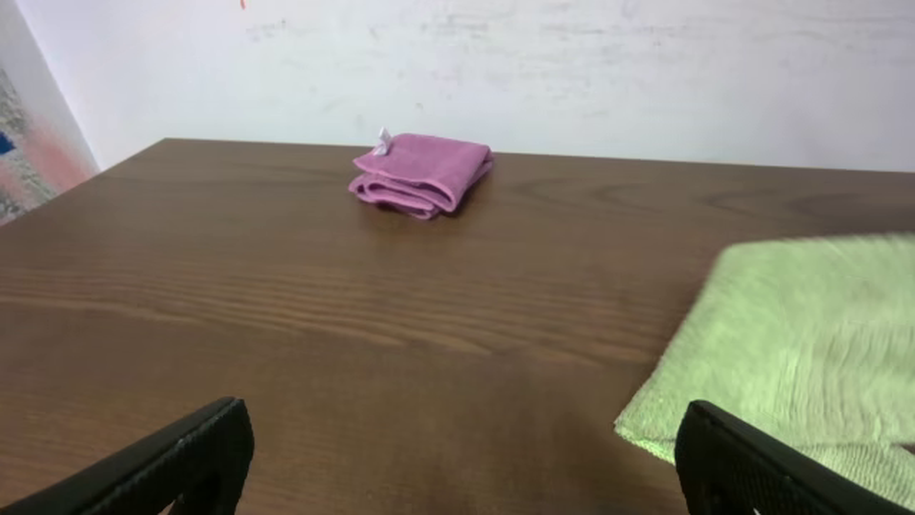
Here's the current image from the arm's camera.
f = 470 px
gap between jaw tips and the white tag seen at (382, 149)?
a. 17 inches
b. 29 inches
a
On which side, left or right, of the fingers is the cloth seen at (418, 179)?
a. left
b. right
a
How far must the end effector move forward until its tips are level with the cloth seen at (418, 179)?
a. 5 inches
b. 8 inches
c. 15 inches
c
